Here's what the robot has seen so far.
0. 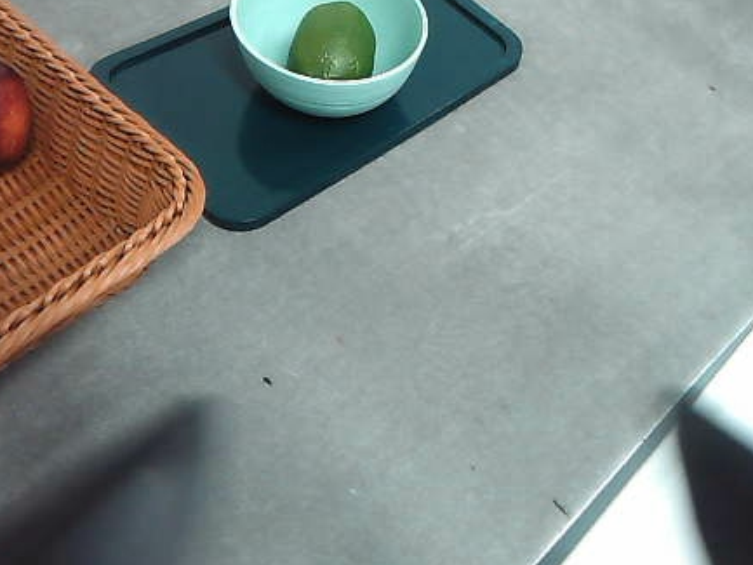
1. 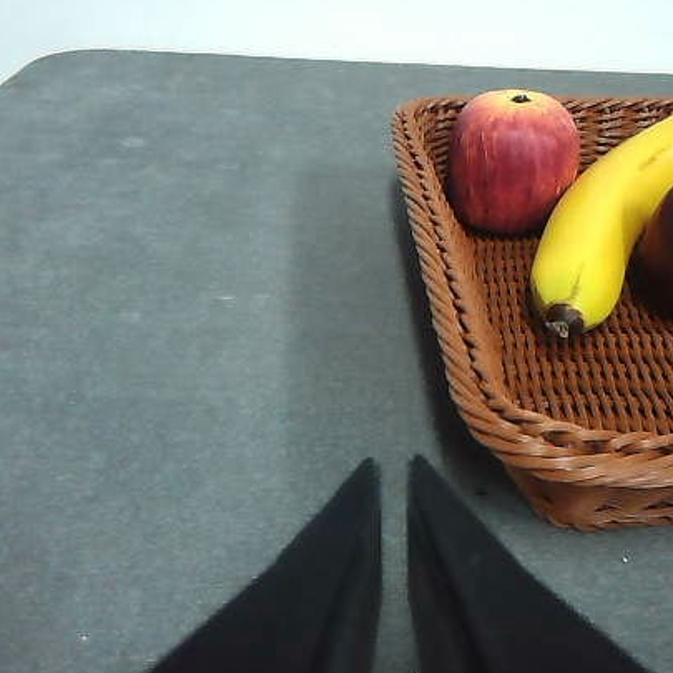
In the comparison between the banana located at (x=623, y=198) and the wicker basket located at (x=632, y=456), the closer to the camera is the wicker basket.
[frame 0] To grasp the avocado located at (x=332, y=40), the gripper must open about 5 cm.
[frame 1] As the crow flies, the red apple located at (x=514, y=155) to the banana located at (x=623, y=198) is 6 cm.
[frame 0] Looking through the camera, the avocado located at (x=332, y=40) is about 50 cm away.
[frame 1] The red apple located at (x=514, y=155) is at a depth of 38 cm.
